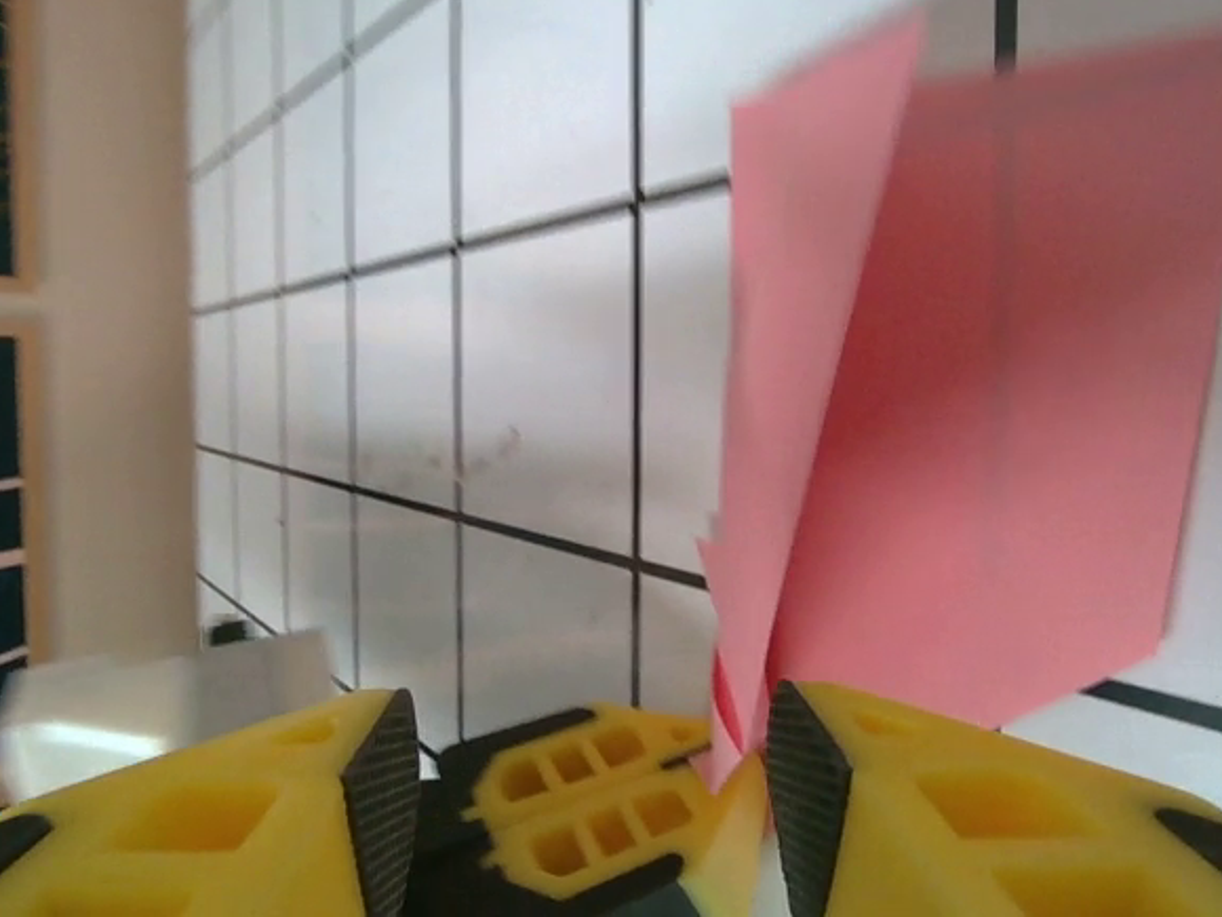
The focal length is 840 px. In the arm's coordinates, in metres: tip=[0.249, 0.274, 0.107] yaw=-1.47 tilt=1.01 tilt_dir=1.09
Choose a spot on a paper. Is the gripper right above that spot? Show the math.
Paper: pixel (955, 435)
Where the gripper would land: (1018, 608)
Error right in the picture ≈ -0.011 m
Error up in the picture ≈ 0.032 m
Picture right, in the arm's axes = (cos(yaw), sin(yaw)) = (cos(-1.47), sin(-1.47)) = (0.101, -0.995)
Picture up, in the arm's axes = (-sin(yaw), cos(yaw)) = (0.995, 0.101)
Move = error right × picture right + error up × picture up = -0.011 × (0.101, -0.995) + 0.032 × (0.995, 0.101) = (0.031, 0.014) m
Goal = tip + move = (0.249, 0.274) + (0.031, 0.014) = (0.280, 0.288) m
Length of the move = √(0.031² + 0.014²) = 0.034 m
Lined up (within 0.02 m)? 0.034 ≥ 0.02, so no
